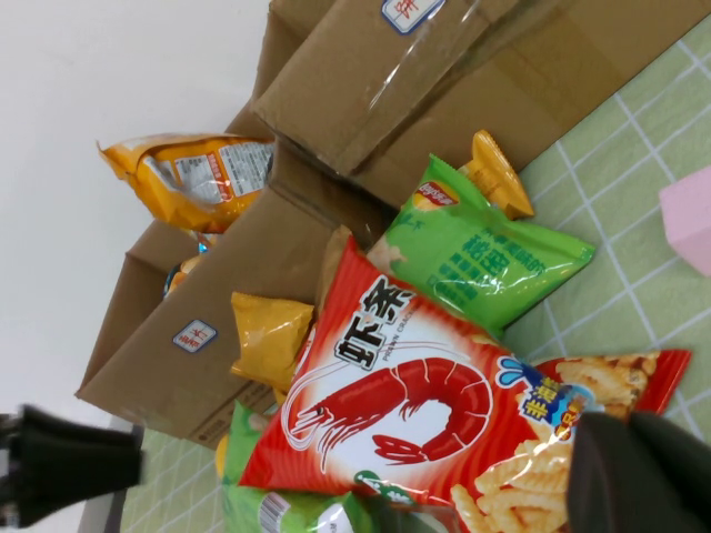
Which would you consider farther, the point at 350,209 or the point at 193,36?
the point at 193,36

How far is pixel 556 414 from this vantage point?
312mm

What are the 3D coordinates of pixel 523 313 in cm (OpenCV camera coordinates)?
(11.0, 2.0, 43.6)

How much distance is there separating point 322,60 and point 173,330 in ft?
0.822

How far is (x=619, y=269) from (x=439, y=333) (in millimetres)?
122

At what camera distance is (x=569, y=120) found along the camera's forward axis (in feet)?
1.590

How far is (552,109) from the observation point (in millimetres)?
477

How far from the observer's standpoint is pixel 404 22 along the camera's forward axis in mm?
421

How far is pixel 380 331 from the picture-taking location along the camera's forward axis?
36.5 centimetres

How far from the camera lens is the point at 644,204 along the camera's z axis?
1.322 feet

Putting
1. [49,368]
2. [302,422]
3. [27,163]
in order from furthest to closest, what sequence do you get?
[49,368], [27,163], [302,422]

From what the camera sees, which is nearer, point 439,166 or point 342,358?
point 342,358

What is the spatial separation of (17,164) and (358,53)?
438 mm

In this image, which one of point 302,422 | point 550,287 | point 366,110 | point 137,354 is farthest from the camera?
point 137,354

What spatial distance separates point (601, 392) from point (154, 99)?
0.525 m

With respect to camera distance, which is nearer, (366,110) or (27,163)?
(366,110)

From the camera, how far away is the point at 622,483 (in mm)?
91

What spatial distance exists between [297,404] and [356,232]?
0.176 meters

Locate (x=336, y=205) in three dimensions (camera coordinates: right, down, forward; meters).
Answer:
(-0.013, -0.058, 0.511)

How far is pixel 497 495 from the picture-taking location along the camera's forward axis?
30.6cm

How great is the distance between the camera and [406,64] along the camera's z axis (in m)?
0.439

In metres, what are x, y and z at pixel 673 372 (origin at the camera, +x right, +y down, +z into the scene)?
(0.152, 0.043, 0.322)

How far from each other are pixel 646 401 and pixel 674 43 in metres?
0.262
